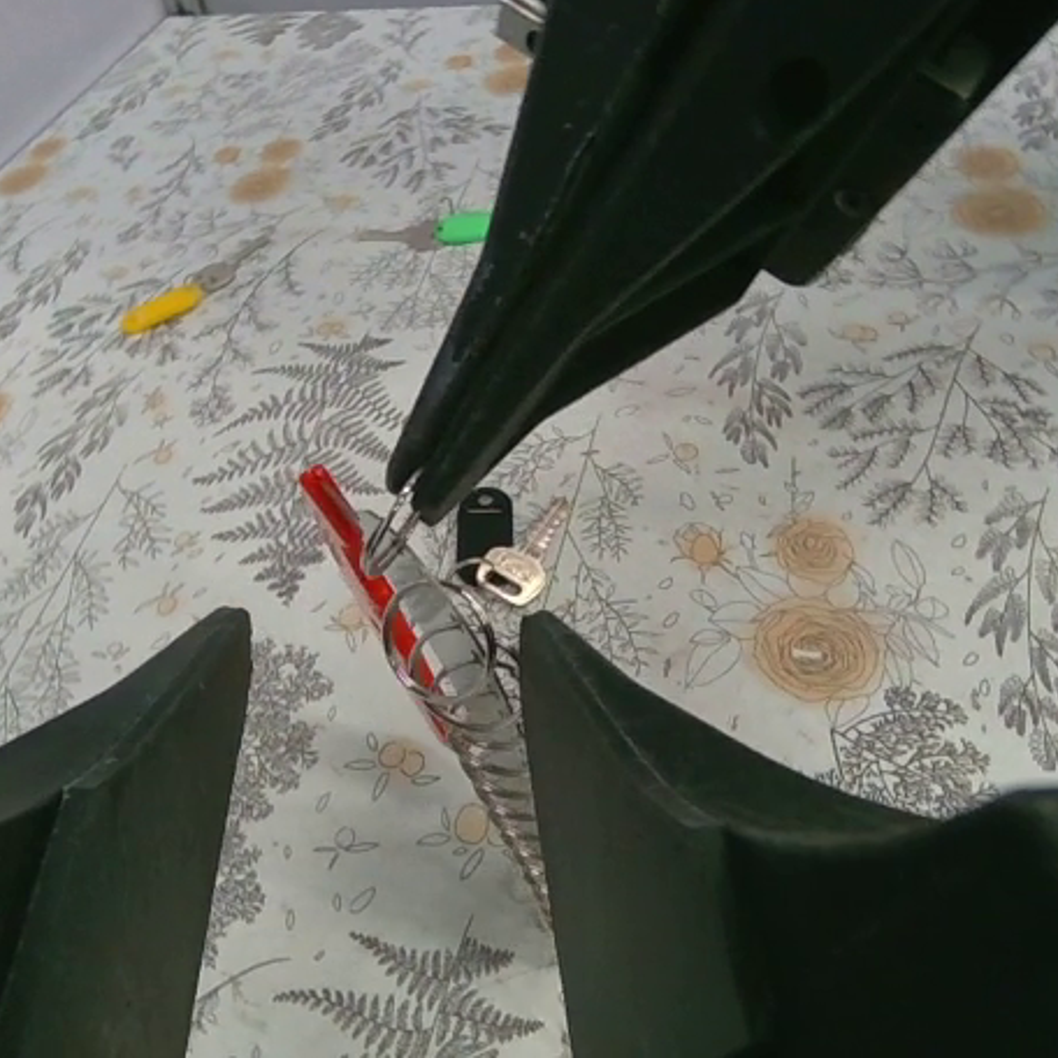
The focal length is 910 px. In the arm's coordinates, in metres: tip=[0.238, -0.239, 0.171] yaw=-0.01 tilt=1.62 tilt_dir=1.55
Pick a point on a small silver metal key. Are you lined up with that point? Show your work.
Small silver metal key: pixel (513, 571)
Going straight down, the gripper lands at: (497, 933)
Gap right in the image ≈ 0.017 m
Gap up in the image ≈ 0.125 m
Image right, in the arm's axes = (cos(yaw), sin(yaw)) = (cos(-0.01), sin(-0.01)) = (1.000, -0.010)
Image up, in the arm's axes = (-sin(yaw), cos(yaw)) = (0.010, 1.000)
Move = gap right × image right + gap up × image up = 0.017 × (1.000, -0.010) + 0.125 × (0.010, 1.000) = (0.018, 0.125) m
New position = tip + move = (0.238, -0.239) + (0.018, 0.125) = (0.256, -0.114) m
Distance to move = √(0.018² + 0.125²) = 0.126 m
Lined up (within 0.02 m)? 0.126 ≥ 0.02, so no
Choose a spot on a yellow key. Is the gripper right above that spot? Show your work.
Yellow key: pixel (177, 302)
Going straight down, the gripper lands at: (497, 933)
Gap right in the image ≈ -0.148 m
Gap up in the image ≈ 0.334 m
Image right, in the arm's axes = (cos(yaw), sin(yaw)) = (cos(-0.01), sin(-0.01)) = (1.000, -0.010)
Image up, in the arm's axes = (-sin(yaw), cos(yaw)) = (0.010, 1.000)
Move = gap right × image right + gap up × image up = -0.148 × (1.000, -0.010) + 0.334 × (0.010, 1.000) = (-0.145, 0.335) m
New position = tip + move = (0.238, -0.239) + (-0.145, 0.335) = (0.093, 0.096) m
Distance to move = √((-0.145)² + 0.335²) = 0.365 m
Lined up (within 0.02 m)? 0.365 ≥ 0.02, so no
